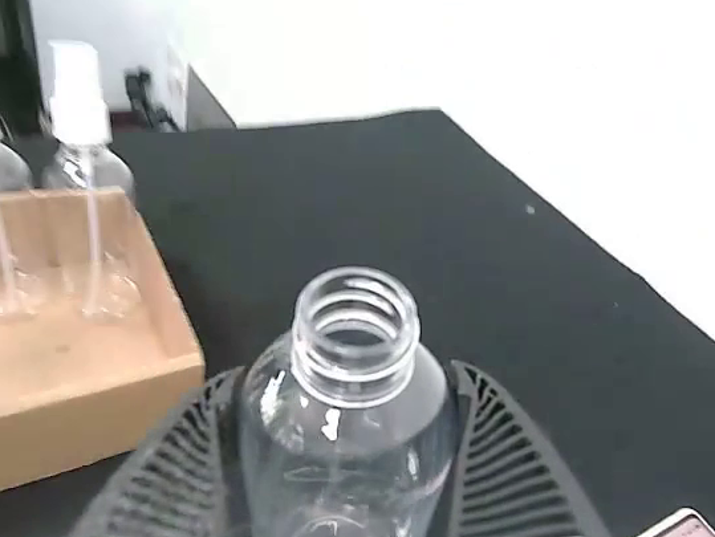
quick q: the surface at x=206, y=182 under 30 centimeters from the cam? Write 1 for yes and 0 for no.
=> 0
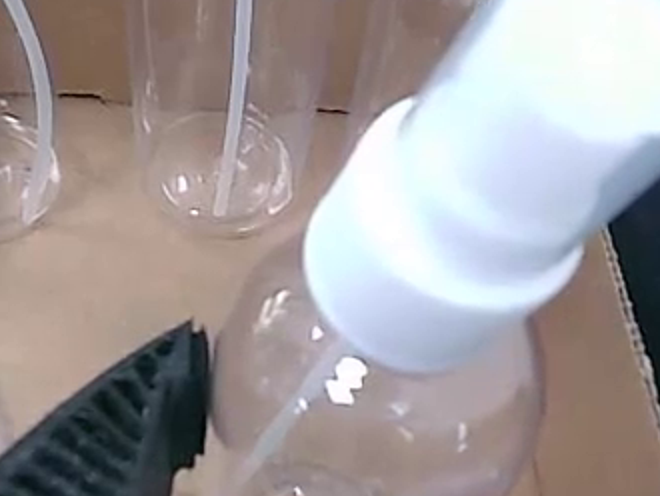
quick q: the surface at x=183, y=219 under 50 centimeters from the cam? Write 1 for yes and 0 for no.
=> 1
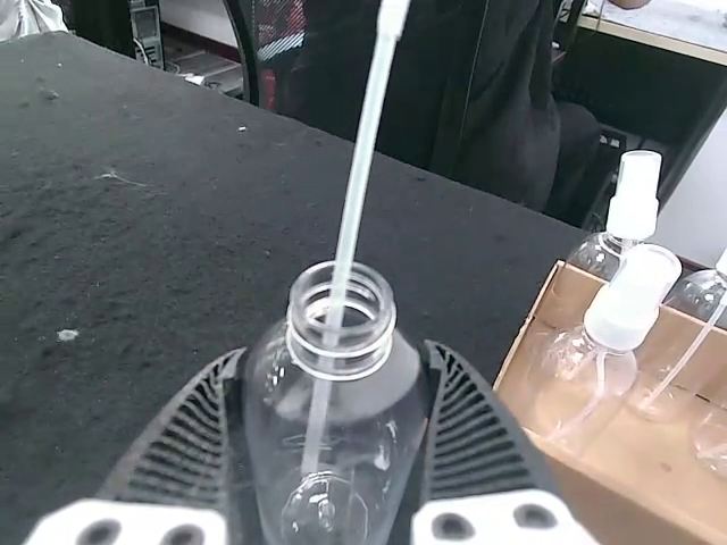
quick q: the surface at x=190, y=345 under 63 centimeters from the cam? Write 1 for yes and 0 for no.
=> 1
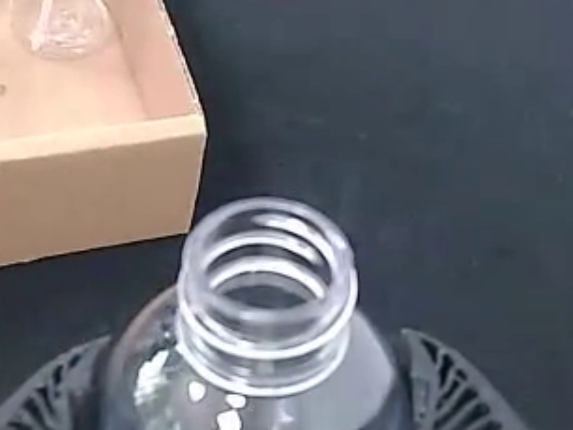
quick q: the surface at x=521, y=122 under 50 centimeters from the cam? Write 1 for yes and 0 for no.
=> 1
